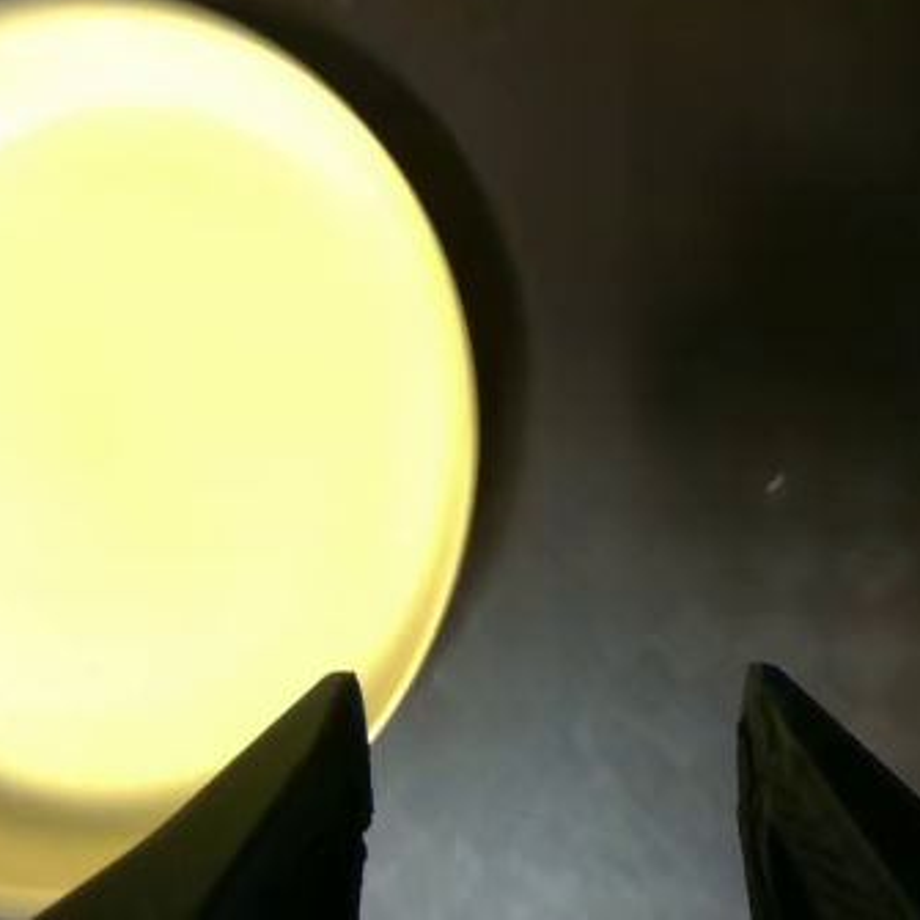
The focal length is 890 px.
Prompt: left or right for the plate at (81, 427)
Response: left

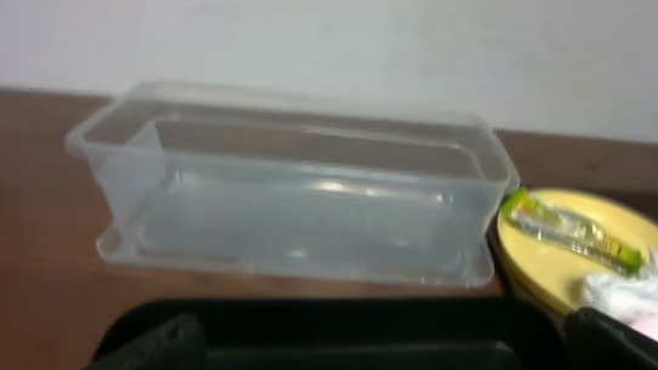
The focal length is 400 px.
Prompt: left or right for the tub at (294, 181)
Response: left

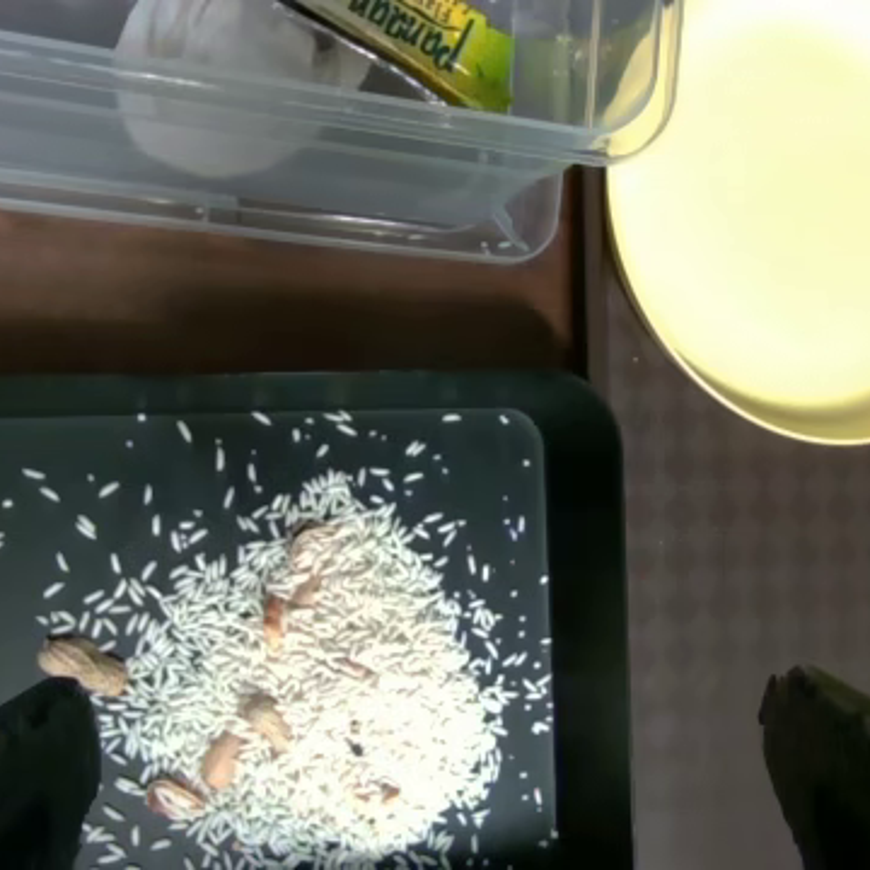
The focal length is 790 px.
Prompt: left or right for the tub at (10, 146)
Response: left

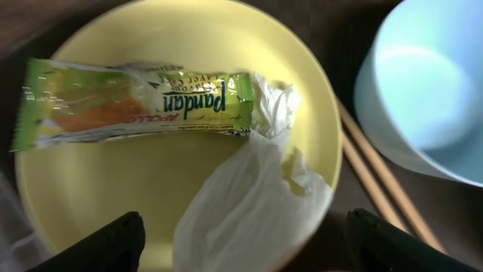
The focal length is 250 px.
Prompt: left or right for the yellow plate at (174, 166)
Response: left

